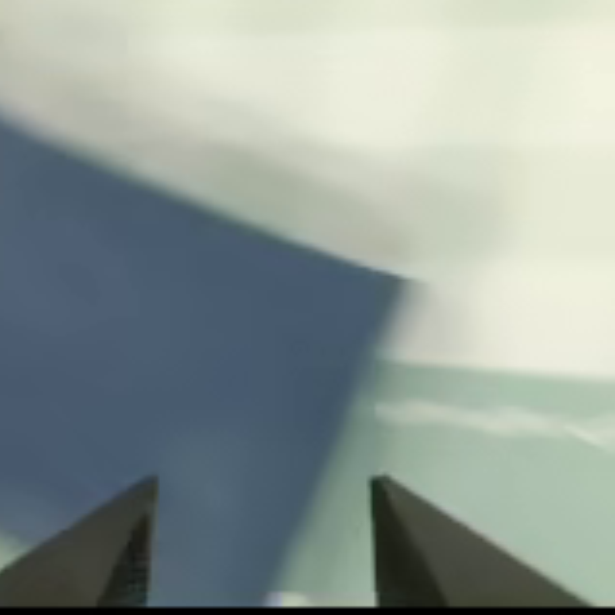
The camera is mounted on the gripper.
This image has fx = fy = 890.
[request] how far away is the spot at pixel 222,404 from the spot at pixel 609,500
In cm, please.
[reply] Roughly 15 centimetres
[request] What is the distance between the camera and the spot at pixel 609,500 in cm?
[reply] Roughly 32 centimetres
[request] So how far away from us is the spot at pixel 574,377 in this picture in cm?
[reply] Roughly 32 centimetres
[request] What depth does the camera see the spot at pixel 531,392 at in cm?
[reply] Roughly 32 centimetres
[request] Using depth, how far is the spot at pixel 531,392 from the spot at pixel 156,187 in cm?
[reply] Roughly 17 centimetres
